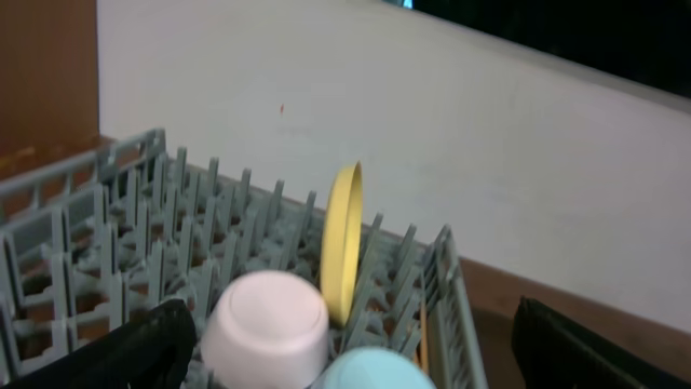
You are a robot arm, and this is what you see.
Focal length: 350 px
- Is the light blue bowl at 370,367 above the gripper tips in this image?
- No.
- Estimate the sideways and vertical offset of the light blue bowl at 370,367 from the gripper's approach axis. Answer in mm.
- The in-plane displacement from the gripper axis to the light blue bowl at 370,367 amounts to 19 millimetres to the right and 178 millimetres down.
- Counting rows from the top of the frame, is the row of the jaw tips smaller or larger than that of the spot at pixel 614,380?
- The row number is smaller for the jaw tips.
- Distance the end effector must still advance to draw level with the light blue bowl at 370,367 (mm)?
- The light blue bowl at 370,367: 122 millimetres.
